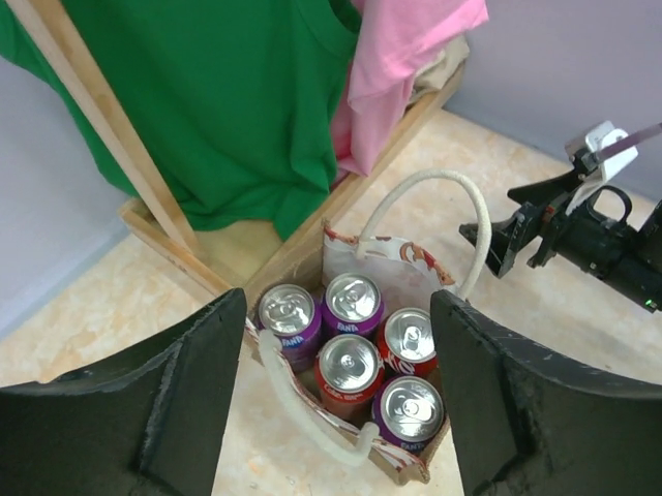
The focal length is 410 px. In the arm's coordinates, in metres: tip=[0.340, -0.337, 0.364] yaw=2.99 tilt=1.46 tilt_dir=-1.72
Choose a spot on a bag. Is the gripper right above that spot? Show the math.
Bag: at (408, 274)
Spot straight below the gripper: (359, 443)
Gap right in the image ≈ 0.056 m
Gap up in the image ≈ 0.147 m
Image right, in the arm's axes = (cos(yaw), sin(yaw)) = (cos(2.99), sin(2.99)) = (-0.989, 0.151)
Image up, in the arm's axes = (-sin(yaw), cos(yaw)) = (-0.151, -0.989)
Move = gap right × image right + gap up × image up = 0.056 × (-0.989, 0.151) + 0.147 × (-0.151, -0.989) = (-0.078, -0.137) m
Target = tip + move = (0.340, -0.337) + (-0.078, -0.137) = (0.262, -0.474) m
Length of the move = √((-0.078)² + (-0.137)²) = 0.158 m
Lined up (within 0.02 m)? 0.158 ≥ 0.02, so no
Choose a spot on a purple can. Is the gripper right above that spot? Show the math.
Purple can: at (353, 305)
Spot straight below the gripper: (359, 443)
Gap right in the image ≈ -0.001 m
Gap up in the image ≈ 0.108 m
Image right, in the arm's axes = (cos(yaw), sin(yaw)) = (cos(2.99), sin(2.99)) = (-0.989, 0.151)
Image up, in the arm's axes = (-sin(yaw), cos(yaw)) = (-0.151, -0.989)
Move = gap right × image right + gap up × image up = -0.001 × (-0.989, 0.151) + 0.108 × (-0.151, -0.989) = (-0.015, -0.107) m
Target = tip + move = (0.340, -0.337) + (-0.015, -0.107) = (0.325, -0.444) m
Length of the move = √((-0.015)² + (-0.107)²) = 0.108 m
Lined up (within 0.02 m)? 0.108 ≥ 0.02, so no
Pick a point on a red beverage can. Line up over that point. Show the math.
Red beverage can: at (348, 364)
Spot straight below the gripper: (359, 443)
Gap right in the image ≈ -0.007 m
Gap up in the image ≈ 0.050 m
Image right, in the arm's axes = (cos(yaw), sin(yaw)) = (cos(2.99), sin(2.99)) = (-0.989, 0.151)
Image up, in the arm's axes = (-sin(yaw), cos(yaw)) = (-0.151, -0.989)
Move = gap right × image right + gap up × image up = -0.007 × (-0.989, 0.151) + 0.050 × (-0.151, -0.989) = (-0.001, -0.051) m
Target = tip + move = (0.340, -0.337) + (-0.001, -0.051) = (0.339, -0.388) m
Length of the move = √((-0.001)² + (-0.051)²) = 0.051 m
Lined up to begin with (within 0.02 m)? 0.051 ≥ 0.02, so no
